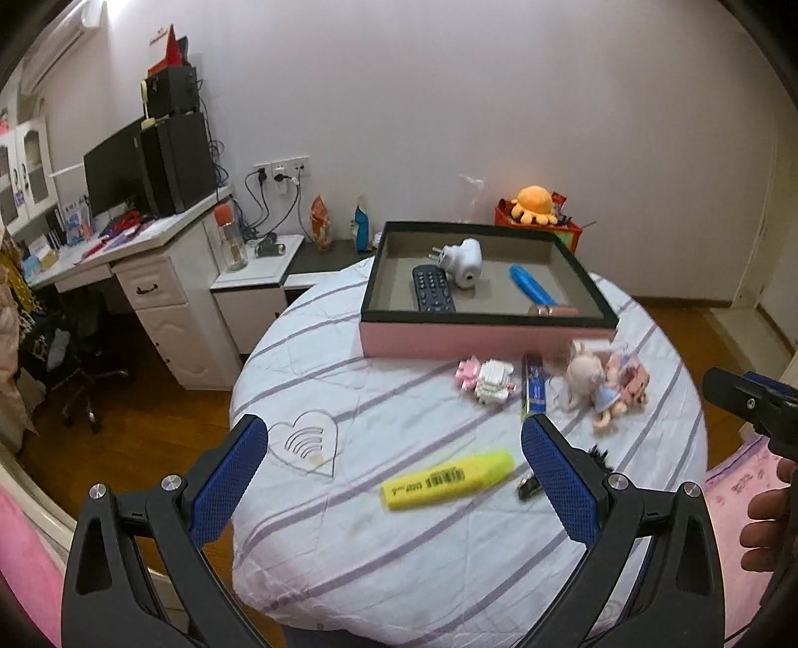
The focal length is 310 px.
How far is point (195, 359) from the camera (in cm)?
104.5
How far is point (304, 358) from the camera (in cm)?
32.2
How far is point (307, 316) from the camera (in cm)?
38.1
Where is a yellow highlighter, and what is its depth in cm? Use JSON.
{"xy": [475, 473], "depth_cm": 20.6}
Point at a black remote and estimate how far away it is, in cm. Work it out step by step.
Location: (430, 282)
Edge pixels: (415, 293), (448, 286)
Apparent span = sqrt((448 - 415)^2 + (293 - 286)^2) = 34 px
True span: about 4.4 cm
Distance = focal length * true span / apparent span = 310 * 4.4 / 34 = 40.1 cm
